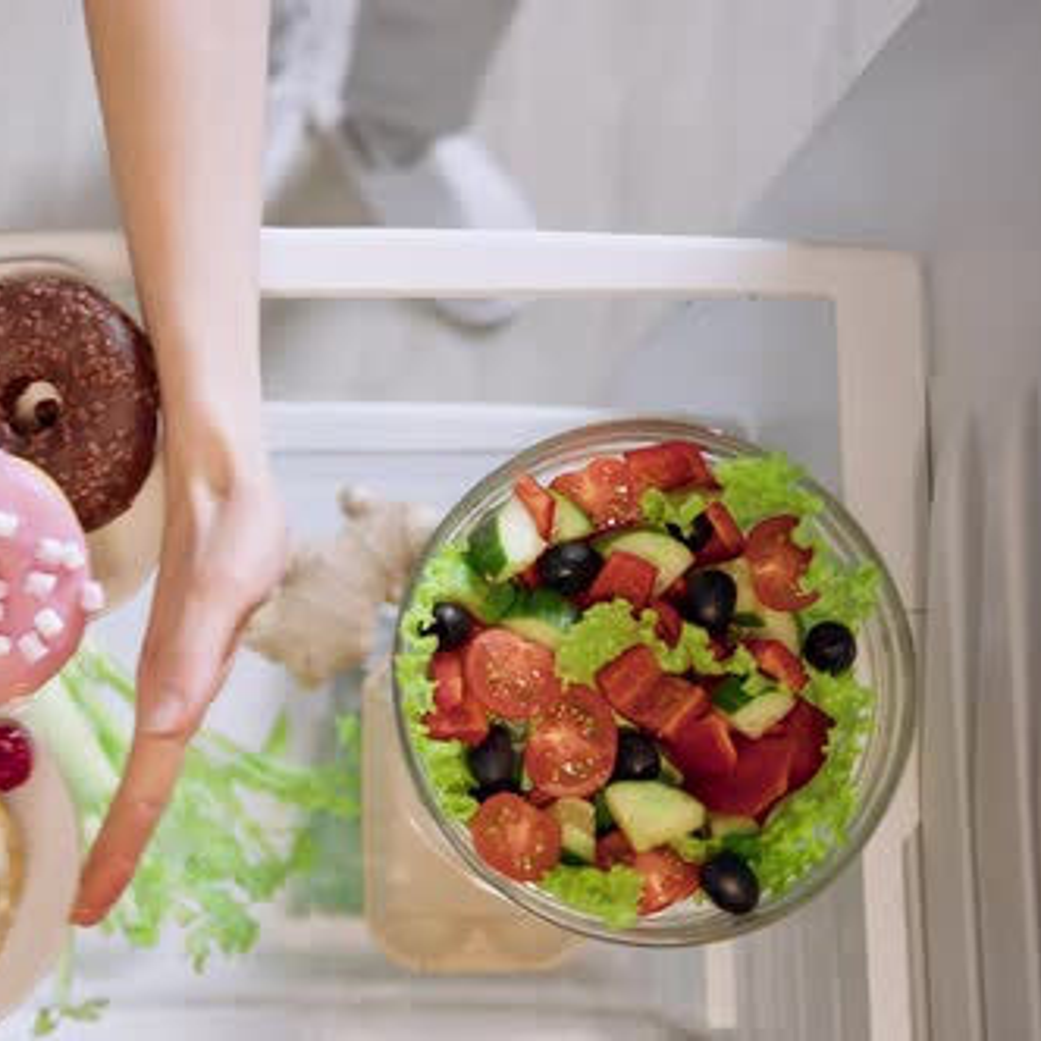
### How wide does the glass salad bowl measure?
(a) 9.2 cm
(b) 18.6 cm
(b) 18.6 cm

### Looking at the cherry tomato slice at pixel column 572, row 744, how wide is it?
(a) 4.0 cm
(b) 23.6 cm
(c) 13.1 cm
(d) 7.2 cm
(a) 4.0 cm

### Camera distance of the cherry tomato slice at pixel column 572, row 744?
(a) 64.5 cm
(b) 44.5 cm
(a) 64.5 cm

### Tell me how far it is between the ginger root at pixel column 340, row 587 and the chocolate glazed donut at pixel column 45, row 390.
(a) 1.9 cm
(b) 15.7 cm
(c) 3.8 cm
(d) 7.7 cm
(b) 15.7 cm

